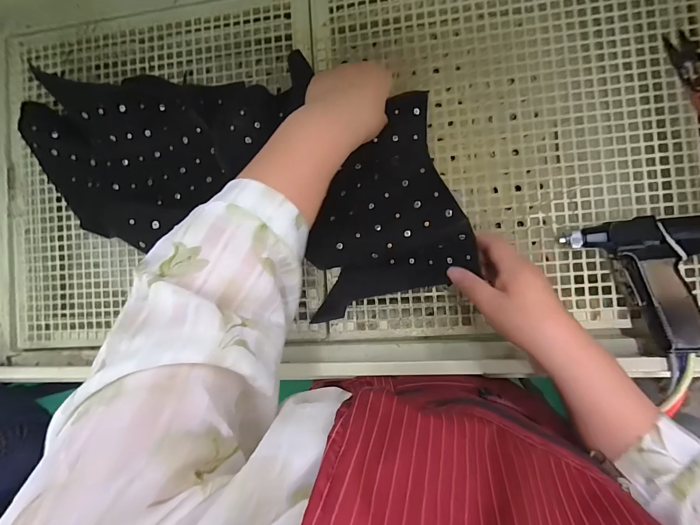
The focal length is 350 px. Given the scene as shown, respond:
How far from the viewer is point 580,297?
37.6cm

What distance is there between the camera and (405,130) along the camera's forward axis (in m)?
0.40

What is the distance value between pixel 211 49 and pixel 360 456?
1.624 feet

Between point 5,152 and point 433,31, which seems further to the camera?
point 5,152

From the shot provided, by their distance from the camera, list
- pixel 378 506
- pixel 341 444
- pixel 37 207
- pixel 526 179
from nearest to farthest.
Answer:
pixel 378 506
pixel 341 444
pixel 526 179
pixel 37 207

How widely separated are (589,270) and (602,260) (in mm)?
16

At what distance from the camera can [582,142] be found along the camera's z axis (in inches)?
14.88

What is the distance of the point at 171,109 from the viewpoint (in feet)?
1.44

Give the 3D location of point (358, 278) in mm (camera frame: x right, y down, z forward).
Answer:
(10, 20, 410)

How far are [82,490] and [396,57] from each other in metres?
0.46

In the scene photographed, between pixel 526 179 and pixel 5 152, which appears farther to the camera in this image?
pixel 5 152

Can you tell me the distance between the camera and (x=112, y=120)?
0.42 meters

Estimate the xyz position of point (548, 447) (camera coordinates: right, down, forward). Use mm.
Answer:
(131, 123, 229)

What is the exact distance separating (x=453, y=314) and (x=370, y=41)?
1.114ft

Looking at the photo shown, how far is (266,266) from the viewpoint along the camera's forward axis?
0.825ft

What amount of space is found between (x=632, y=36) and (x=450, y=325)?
36.6 centimetres

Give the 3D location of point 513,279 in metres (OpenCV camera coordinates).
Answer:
(0.144, 0.015, 0.305)

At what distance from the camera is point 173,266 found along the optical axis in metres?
0.23

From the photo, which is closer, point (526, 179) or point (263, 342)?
point (263, 342)

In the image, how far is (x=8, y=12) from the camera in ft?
1.64

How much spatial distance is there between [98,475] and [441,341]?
332 millimetres

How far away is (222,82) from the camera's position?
0.45 metres

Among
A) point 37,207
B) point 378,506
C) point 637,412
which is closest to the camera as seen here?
point 378,506
